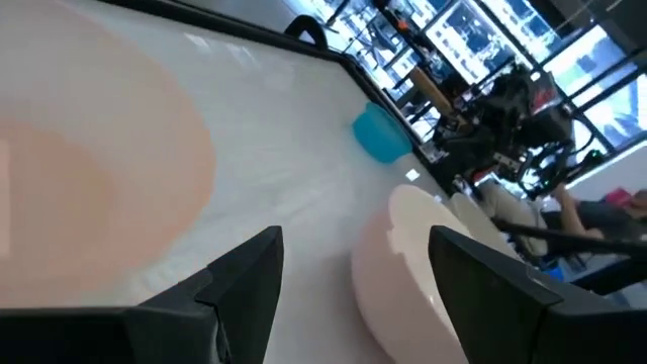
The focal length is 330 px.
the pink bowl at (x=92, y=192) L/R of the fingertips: Left.
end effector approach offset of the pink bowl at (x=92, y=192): 0.08 m.
